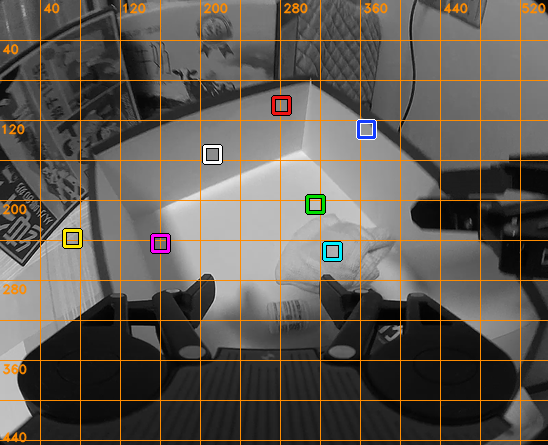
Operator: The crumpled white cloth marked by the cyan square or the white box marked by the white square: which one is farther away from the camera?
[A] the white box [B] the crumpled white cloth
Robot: [A] the white box
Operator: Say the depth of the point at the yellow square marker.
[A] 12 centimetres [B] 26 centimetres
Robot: [B] 26 centimetres
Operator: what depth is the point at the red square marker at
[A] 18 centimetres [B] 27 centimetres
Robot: [B] 27 centimetres
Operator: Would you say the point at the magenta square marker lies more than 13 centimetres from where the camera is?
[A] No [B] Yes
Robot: [B] Yes
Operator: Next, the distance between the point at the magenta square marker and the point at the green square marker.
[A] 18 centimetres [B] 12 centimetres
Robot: [A] 18 centimetres
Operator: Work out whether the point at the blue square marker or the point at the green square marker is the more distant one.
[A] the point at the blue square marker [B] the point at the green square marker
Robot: [B] the point at the green square marker
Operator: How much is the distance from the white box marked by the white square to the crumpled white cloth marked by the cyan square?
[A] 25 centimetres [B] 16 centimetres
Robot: [B] 16 centimetres
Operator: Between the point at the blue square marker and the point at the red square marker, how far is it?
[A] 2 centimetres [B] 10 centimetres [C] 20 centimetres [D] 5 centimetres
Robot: [B] 10 centimetres
